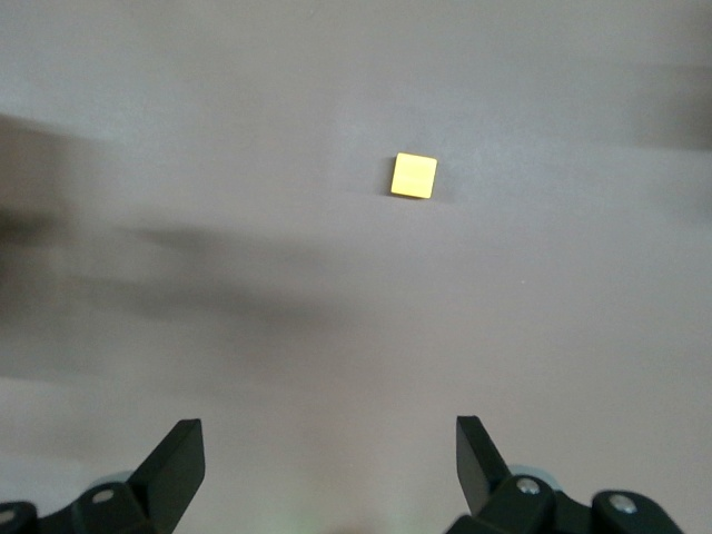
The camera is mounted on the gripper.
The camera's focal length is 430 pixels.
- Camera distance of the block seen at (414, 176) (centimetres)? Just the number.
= 53.7
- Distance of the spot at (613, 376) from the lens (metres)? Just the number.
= 0.613
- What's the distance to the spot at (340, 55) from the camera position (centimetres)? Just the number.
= 55.9
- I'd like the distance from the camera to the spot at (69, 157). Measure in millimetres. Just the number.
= 600
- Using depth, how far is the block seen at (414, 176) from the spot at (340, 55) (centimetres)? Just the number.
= 18.9
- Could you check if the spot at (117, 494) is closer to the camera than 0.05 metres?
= No
